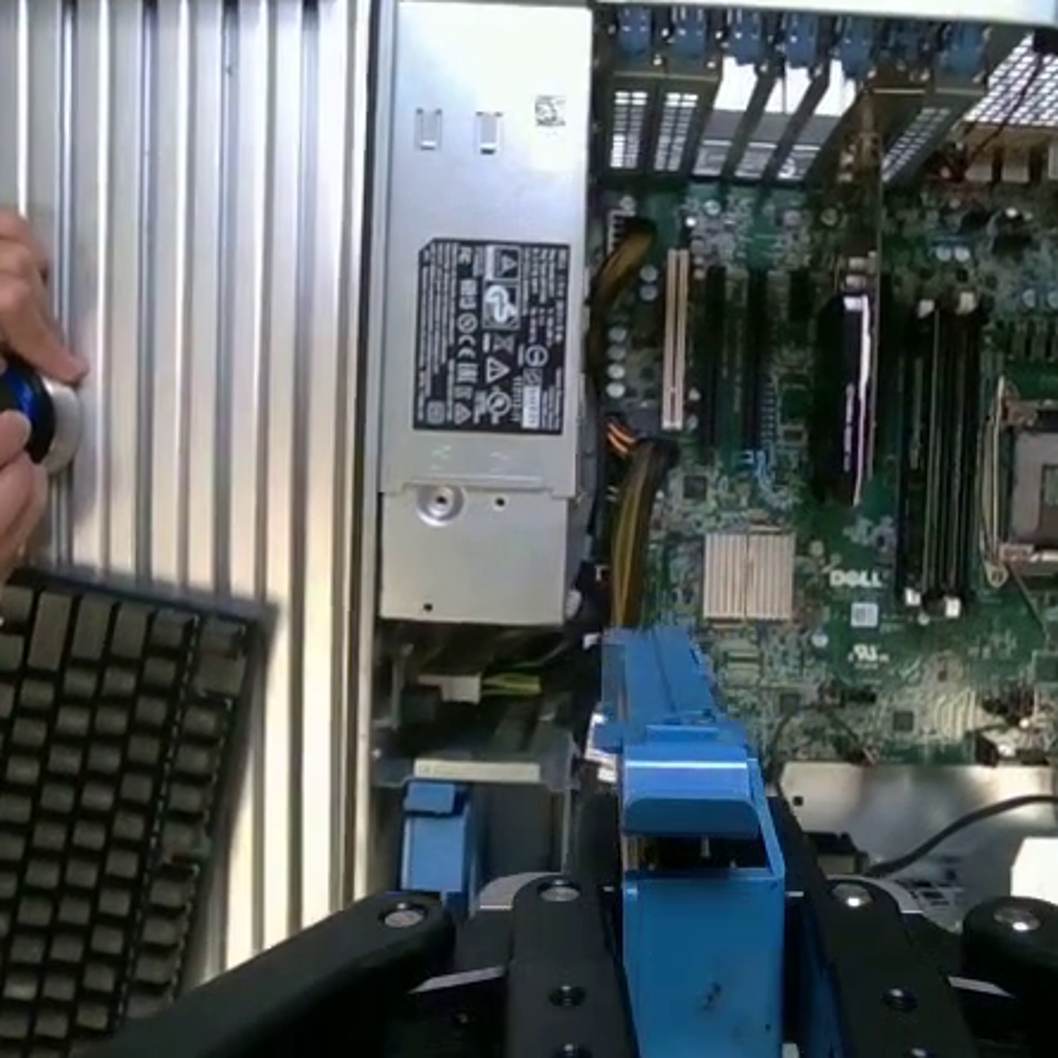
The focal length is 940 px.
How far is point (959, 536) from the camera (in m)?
0.463
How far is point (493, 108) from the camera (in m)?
0.311
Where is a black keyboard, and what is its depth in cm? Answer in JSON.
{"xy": [120, 690], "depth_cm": 45.0}
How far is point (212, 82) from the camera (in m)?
0.472
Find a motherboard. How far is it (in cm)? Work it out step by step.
Location: (937, 543)
Opposite edges: (918, 183), (933, 762)
Size in the image = √((933 - 918)² + (762 - 183)²) = 579 px
Actual size ≈ 29.3 cm
Distance from the camera = focal length · actual size / size in the image = 940 · 29.3 / 579 = 47.6 cm
